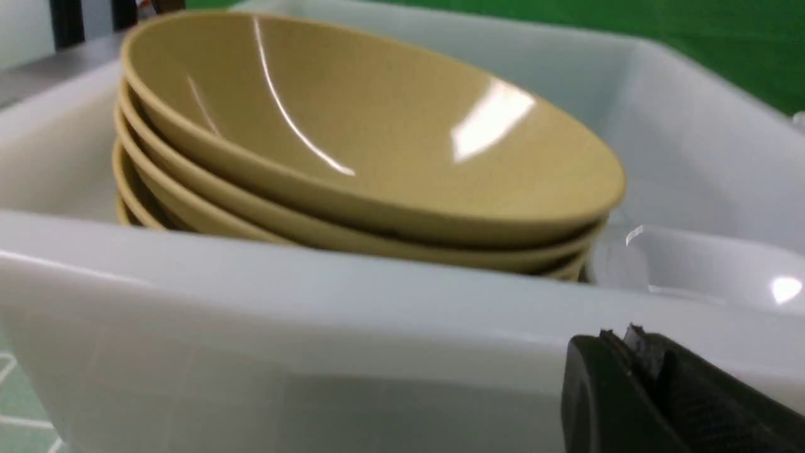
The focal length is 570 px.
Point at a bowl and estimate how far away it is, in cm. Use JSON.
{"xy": [344, 121], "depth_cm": 34.0}
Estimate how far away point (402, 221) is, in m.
0.17
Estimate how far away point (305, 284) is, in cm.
14.6
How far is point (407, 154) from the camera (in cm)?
33.7
